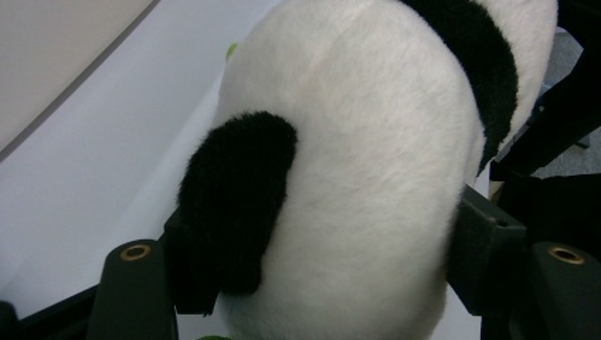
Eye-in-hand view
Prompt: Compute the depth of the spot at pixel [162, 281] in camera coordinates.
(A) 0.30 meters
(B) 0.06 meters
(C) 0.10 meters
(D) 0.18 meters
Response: B

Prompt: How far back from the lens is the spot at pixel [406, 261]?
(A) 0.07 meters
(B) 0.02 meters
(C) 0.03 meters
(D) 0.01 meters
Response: A

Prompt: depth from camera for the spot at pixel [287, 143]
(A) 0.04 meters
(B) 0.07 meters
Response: B

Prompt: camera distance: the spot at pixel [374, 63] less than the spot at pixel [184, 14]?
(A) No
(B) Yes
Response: B

